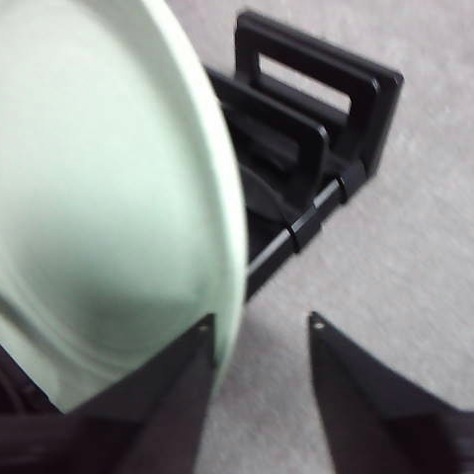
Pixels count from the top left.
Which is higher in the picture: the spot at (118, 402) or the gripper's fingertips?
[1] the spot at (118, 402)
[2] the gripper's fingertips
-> 2
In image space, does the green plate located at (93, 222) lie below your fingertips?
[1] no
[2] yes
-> 1
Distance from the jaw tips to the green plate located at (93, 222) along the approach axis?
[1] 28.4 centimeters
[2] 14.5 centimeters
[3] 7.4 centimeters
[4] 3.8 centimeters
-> 4
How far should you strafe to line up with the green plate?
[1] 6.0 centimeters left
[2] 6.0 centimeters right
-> 1
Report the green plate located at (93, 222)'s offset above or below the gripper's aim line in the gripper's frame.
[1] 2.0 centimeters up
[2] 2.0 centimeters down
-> 1
